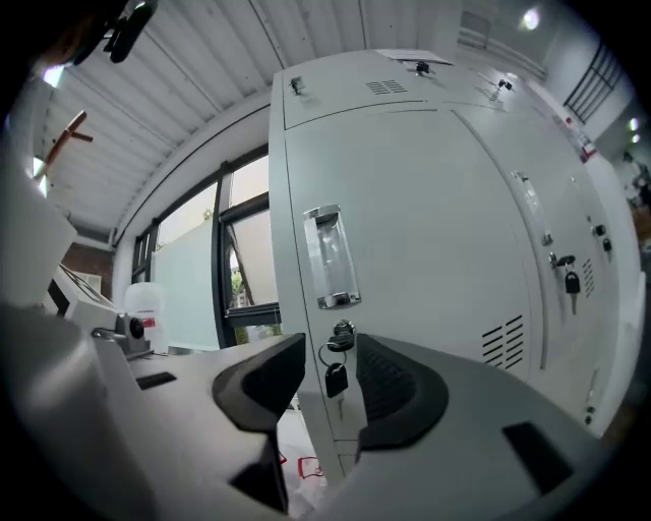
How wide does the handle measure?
about 42 mm
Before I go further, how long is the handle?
about 108 mm
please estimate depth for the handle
about 153 mm
